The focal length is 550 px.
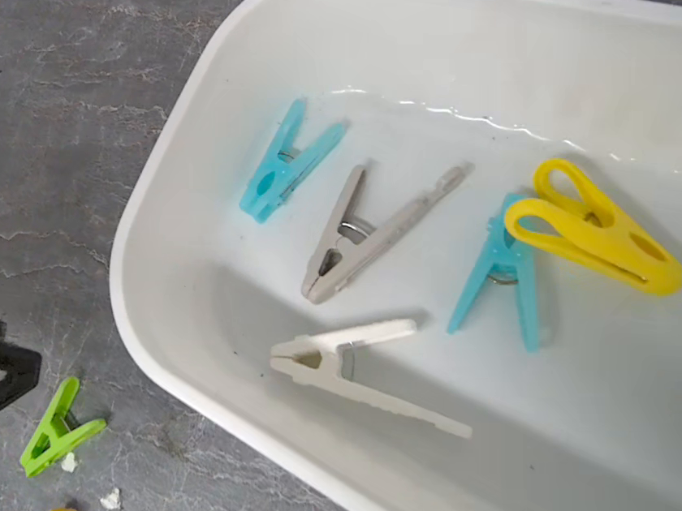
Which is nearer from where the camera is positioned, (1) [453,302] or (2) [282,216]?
(1) [453,302]

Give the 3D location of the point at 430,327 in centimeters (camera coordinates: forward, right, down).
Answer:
(23.5, 3.2, 2.7)

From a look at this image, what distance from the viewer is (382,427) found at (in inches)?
8.88

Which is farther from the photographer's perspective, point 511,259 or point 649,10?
point 511,259

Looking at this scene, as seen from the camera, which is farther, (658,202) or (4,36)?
(4,36)

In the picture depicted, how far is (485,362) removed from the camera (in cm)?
22.8

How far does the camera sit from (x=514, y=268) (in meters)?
0.23

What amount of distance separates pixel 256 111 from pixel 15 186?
0.16 m

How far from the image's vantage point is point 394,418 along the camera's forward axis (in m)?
0.23

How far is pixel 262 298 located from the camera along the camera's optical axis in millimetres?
248

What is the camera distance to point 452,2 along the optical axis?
0.21 metres

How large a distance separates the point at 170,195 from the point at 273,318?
6.9 cm

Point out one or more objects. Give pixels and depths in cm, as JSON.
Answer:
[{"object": "yellow clothespin", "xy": [590, 229], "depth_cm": 21.4}, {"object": "white storage box", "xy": [421, 52], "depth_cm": 23.6}]

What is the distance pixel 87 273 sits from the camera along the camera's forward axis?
0.888 ft

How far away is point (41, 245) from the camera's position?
281 mm

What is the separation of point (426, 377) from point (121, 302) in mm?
121

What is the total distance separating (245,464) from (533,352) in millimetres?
119

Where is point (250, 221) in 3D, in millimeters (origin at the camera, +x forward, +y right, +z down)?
(259, -44, -15)
